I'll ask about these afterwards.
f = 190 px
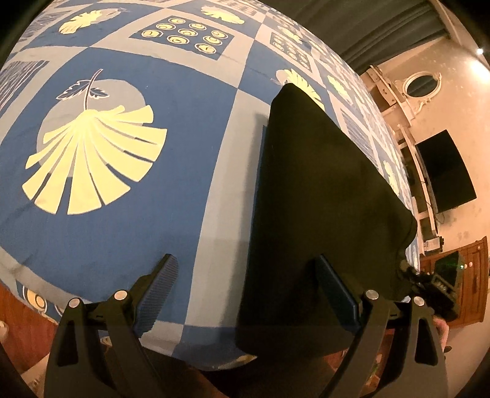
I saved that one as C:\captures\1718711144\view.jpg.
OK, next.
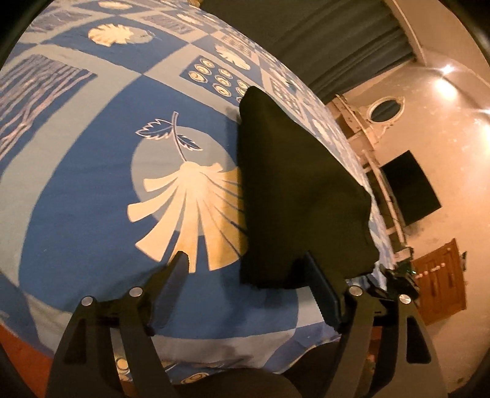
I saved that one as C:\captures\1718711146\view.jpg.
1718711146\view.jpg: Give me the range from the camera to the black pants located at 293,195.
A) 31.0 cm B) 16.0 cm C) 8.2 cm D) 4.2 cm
B

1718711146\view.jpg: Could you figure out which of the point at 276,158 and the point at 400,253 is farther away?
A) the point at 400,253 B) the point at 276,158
A

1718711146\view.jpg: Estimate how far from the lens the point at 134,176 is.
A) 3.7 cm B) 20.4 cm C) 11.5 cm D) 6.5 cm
C

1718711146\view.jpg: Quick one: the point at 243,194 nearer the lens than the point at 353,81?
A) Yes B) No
A

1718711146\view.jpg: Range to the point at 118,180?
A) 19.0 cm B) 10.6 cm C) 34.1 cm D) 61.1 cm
B

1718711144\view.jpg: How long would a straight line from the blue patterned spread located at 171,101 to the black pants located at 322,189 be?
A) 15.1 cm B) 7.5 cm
A

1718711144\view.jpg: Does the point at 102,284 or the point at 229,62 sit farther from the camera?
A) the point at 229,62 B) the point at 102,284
A

